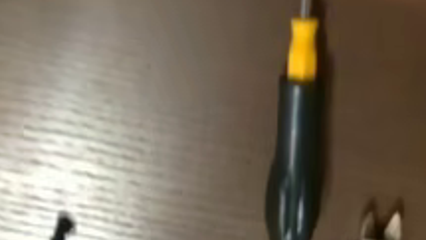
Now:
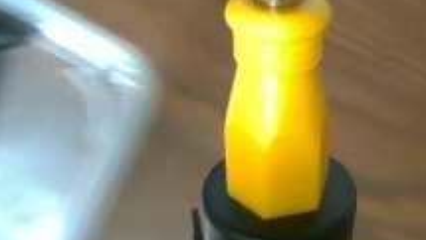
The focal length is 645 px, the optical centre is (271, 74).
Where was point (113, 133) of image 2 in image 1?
out of view
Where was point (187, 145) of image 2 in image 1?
out of view
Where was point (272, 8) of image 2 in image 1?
moved
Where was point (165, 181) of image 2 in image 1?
out of view
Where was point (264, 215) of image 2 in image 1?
moved
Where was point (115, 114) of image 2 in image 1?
out of view
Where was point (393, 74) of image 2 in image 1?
out of view
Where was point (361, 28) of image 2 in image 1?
out of view
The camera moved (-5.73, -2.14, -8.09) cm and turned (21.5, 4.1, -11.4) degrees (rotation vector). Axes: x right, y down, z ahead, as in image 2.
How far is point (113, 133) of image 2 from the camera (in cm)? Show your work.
Match in image 1: out of view, so can't triangulate
Estimated depth ≈ 32.3 cm
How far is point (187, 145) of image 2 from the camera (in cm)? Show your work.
Match in image 1: out of view, so can't triangulate
Estimated depth ≈ 32.6 cm
